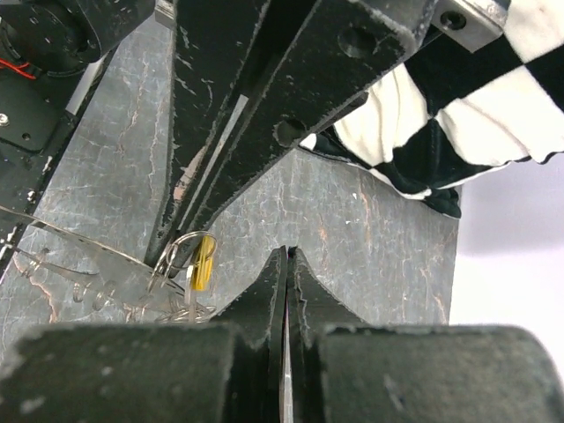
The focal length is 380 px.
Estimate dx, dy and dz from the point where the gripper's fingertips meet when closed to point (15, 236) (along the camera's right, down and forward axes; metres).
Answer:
(-0.229, 0.004, 0.178)

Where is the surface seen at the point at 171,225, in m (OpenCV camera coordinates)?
(-0.036, 0.004, 0.126)

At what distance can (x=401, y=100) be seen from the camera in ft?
1.591

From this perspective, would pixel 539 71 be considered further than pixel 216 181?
Yes

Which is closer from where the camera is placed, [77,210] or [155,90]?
[77,210]

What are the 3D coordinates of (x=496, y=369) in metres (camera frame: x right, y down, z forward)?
(0.017, 0.013, 0.030)

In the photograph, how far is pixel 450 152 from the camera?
1.686 feet

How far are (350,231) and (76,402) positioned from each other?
1.864 ft

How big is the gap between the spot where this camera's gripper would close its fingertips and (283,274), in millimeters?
37

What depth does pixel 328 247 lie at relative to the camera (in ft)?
1.812

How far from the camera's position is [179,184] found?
0.384ft

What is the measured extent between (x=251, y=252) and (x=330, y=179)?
0.180m

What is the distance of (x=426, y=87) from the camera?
1.518 ft

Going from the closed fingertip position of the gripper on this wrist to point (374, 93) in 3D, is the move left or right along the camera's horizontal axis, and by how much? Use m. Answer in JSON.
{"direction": "right", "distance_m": 0.120}

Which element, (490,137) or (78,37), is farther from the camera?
(490,137)

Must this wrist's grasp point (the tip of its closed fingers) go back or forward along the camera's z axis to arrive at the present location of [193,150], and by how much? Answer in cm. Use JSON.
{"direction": "back", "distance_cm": 4.0}

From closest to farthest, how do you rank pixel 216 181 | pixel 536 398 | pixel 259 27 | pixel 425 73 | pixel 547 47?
1. pixel 536 398
2. pixel 259 27
3. pixel 216 181
4. pixel 547 47
5. pixel 425 73

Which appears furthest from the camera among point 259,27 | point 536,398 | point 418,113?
point 418,113

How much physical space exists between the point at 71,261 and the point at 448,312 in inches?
25.82

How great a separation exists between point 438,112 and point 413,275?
0.313m

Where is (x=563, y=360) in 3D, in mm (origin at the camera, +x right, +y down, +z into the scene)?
(453, 240, 595)

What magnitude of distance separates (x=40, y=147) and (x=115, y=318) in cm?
17.1

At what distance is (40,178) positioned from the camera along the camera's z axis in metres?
0.344

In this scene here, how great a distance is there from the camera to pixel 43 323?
33.2 centimetres

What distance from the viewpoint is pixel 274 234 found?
49.5cm

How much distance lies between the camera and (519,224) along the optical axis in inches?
28.58

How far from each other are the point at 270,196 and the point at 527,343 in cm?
47.0
